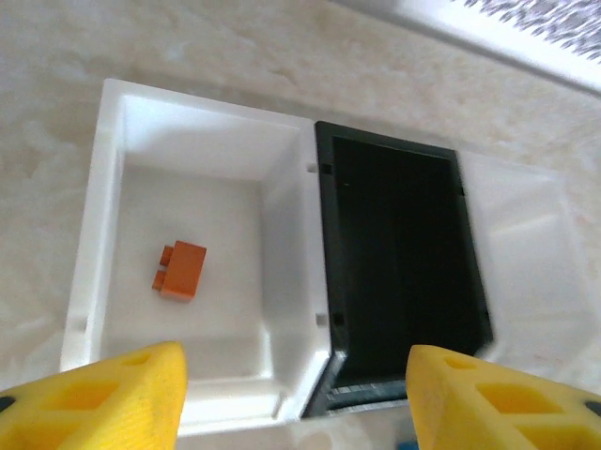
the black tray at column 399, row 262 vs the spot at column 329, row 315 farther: The black tray at column 399, row 262
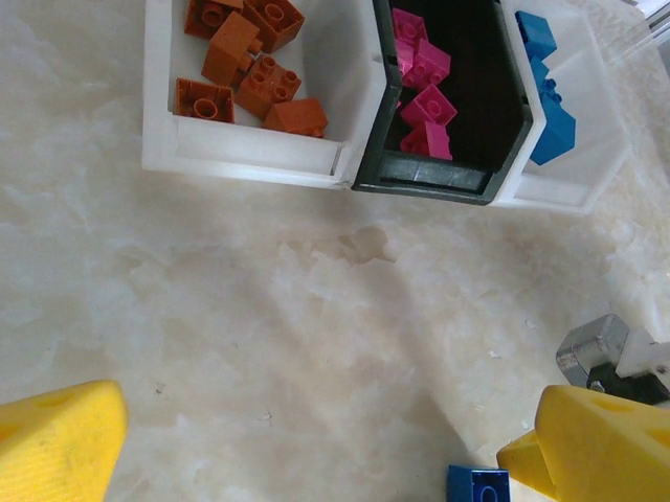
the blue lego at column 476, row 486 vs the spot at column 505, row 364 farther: The spot at column 505, row 364
